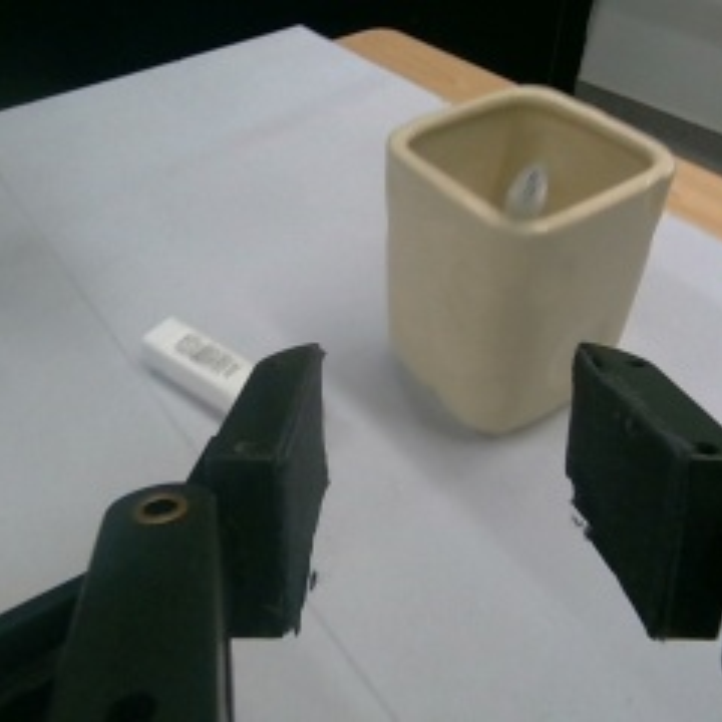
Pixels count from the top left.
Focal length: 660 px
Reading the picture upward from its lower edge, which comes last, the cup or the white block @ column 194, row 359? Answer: the cup
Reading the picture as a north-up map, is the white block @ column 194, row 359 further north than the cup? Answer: no
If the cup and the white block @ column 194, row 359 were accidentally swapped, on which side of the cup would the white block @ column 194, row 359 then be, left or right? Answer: right
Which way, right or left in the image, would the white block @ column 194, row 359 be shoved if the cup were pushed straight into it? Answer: left
